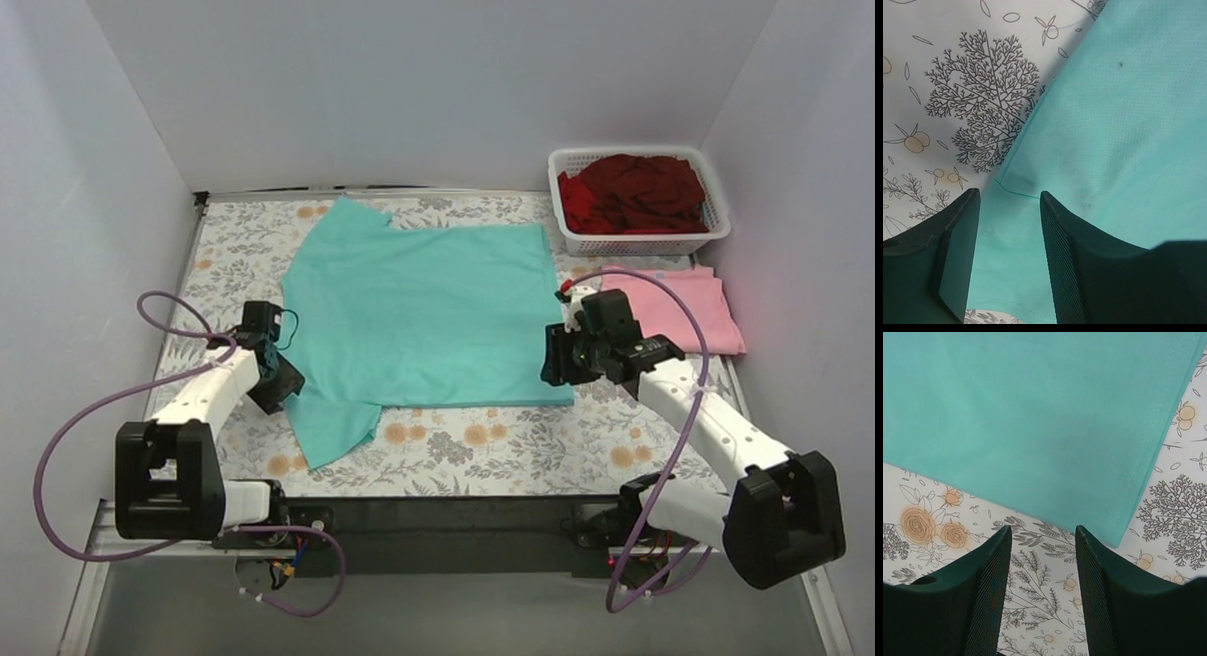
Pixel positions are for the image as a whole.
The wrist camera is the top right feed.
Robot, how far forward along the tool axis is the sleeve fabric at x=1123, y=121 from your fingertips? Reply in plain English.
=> Along the tool axis, the sleeve fabric at x=1123, y=121 sits beyond the tool tip by 2.8 cm.
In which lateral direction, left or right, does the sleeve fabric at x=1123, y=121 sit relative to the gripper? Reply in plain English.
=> Aligning the TCP with the sleeve fabric at x=1123, y=121 requires a shift to the right.
